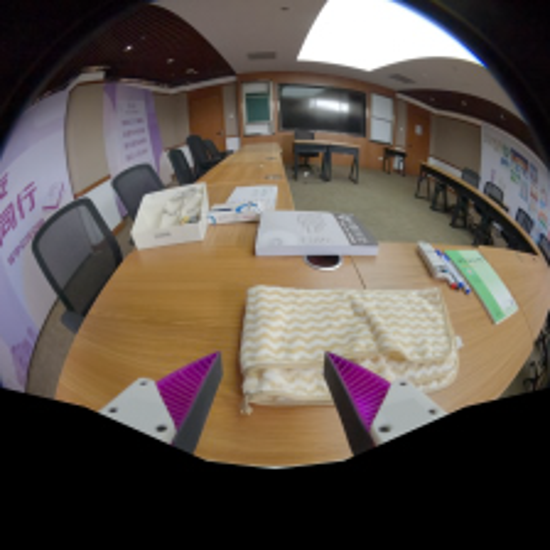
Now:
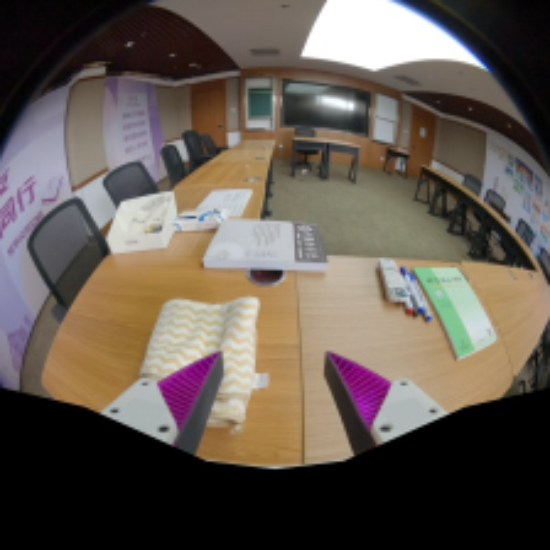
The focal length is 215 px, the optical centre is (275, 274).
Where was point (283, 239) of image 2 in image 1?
[330, 226]
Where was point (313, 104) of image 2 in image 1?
[308, 107]
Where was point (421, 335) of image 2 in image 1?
[465, 305]
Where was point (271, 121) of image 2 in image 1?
[269, 126]
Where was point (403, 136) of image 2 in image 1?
[399, 134]
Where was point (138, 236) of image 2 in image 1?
[171, 228]
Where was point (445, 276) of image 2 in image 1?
[470, 257]
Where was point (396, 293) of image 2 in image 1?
[440, 270]
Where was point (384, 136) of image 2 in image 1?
[381, 136]
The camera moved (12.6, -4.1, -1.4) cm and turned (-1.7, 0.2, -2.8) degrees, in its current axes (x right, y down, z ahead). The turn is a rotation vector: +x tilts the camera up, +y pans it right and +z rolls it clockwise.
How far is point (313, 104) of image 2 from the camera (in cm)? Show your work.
In image 1: (308, 107)
Lens distortion: too large to triangulate
Depth ≈ 384.9 cm
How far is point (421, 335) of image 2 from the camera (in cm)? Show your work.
In image 1: (465, 305)
Lens distortion: too large to triangulate
Depth ≈ 34.3 cm
